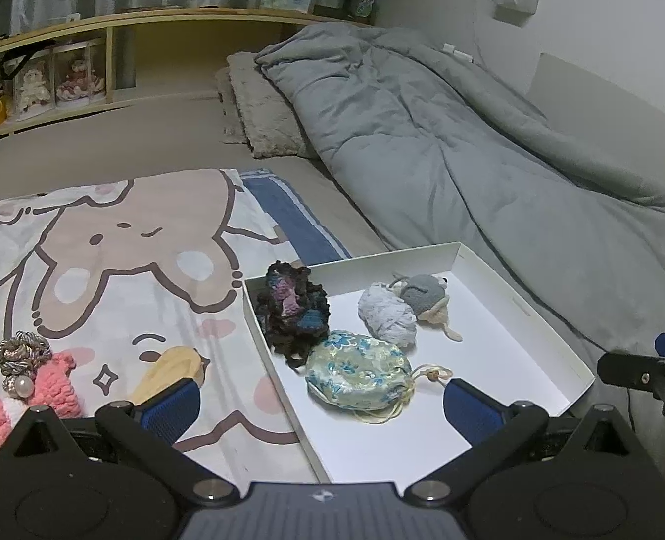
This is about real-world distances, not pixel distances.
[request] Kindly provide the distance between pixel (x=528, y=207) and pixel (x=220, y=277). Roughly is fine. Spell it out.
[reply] Seventeen inches
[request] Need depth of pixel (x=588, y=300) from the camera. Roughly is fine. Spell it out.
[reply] Fourteen inches
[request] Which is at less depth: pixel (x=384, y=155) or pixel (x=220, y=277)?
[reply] Pixel (x=220, y=277)
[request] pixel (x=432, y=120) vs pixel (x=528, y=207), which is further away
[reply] Pixel (x=432, y=120)
